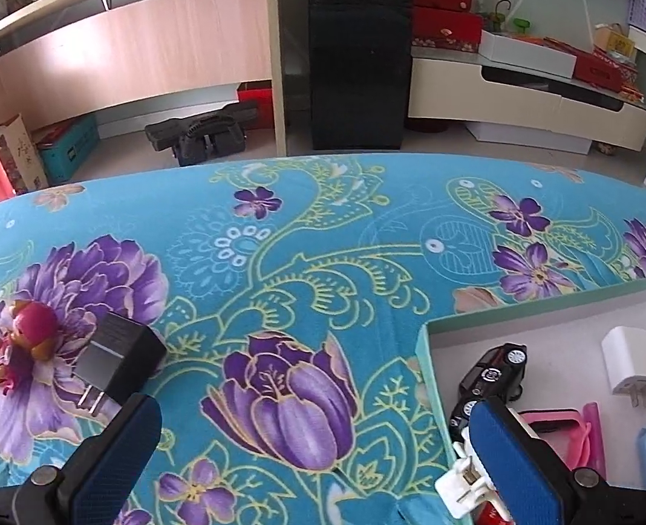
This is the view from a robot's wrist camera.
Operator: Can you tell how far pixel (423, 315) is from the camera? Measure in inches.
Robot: 9.8
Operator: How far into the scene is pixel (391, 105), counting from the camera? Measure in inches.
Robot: 46.3
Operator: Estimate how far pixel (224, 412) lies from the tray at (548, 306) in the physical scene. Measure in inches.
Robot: 8.7
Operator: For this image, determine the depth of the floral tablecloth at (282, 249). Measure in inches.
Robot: 11.3
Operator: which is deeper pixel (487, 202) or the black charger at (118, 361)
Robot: pixel (487, 202)
